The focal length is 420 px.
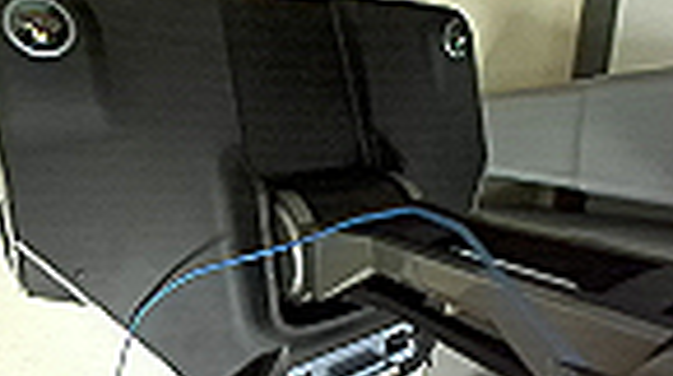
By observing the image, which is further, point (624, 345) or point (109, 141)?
point (109, 141)

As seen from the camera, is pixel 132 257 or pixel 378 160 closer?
pixel 132 257

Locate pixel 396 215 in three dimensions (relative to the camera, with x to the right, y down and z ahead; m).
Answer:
(0.057, 0.026, 0.397)

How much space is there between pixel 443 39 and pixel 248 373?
2.091 feet

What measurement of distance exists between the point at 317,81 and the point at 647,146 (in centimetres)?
56.4

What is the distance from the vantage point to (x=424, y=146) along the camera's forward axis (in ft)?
2.10

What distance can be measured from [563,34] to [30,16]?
1.44m

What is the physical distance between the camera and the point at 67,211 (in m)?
0.41

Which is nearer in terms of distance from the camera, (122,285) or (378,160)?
(122,285)

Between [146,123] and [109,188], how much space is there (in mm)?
76

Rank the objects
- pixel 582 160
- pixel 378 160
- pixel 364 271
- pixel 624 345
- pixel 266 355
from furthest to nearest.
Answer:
pixel 582 160, pixel 378 160, pixel 364 271, pixel 624 345, pixel 266 355

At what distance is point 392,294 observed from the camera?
0.37 meters

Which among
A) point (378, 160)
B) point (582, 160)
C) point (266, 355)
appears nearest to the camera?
point (266, 355)

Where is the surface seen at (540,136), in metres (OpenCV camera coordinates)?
(0.426, -0.107, 0.866)

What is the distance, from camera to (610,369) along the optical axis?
0.19 meters

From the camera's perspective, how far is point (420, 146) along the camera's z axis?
0.63 metres

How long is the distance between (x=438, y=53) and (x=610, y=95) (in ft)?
1.12

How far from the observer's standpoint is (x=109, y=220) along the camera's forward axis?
0.43 meters

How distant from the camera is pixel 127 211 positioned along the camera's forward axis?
0.44 metres

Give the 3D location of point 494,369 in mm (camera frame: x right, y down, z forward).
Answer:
(102, 117, 269)

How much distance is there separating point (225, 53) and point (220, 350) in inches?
13.10

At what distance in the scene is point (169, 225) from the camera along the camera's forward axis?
0.45 meters

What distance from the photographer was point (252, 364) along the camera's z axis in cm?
12.0
